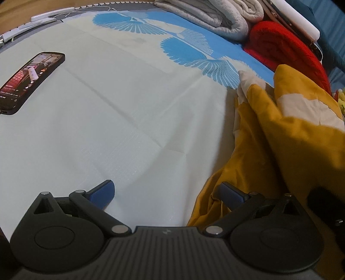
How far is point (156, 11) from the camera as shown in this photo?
2.002 ft

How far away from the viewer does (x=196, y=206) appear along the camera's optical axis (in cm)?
15.8

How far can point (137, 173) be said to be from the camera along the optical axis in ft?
0.567

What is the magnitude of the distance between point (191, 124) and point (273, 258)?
0.675ft

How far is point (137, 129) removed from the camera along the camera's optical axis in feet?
0.666

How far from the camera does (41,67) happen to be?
200 mm

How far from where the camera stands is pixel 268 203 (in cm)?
8.0

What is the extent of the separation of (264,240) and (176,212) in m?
0.119

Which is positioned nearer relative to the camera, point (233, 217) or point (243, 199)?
point (233, 217)

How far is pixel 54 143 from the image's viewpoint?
0.520 ft

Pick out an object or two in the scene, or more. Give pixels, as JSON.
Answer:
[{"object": "lit screen", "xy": [28, 79]}]

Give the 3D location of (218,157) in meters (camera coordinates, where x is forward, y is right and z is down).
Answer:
(0.210, 0.067, 0.018)

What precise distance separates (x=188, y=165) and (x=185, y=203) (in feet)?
0.156

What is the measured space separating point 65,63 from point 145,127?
216mm

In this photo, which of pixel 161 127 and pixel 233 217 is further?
pixel 161 127

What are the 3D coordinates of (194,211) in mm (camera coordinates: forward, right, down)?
(154, 27, 70)

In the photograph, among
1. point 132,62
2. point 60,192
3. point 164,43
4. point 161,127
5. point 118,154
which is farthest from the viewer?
point 164,43

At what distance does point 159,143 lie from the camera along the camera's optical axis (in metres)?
0.200
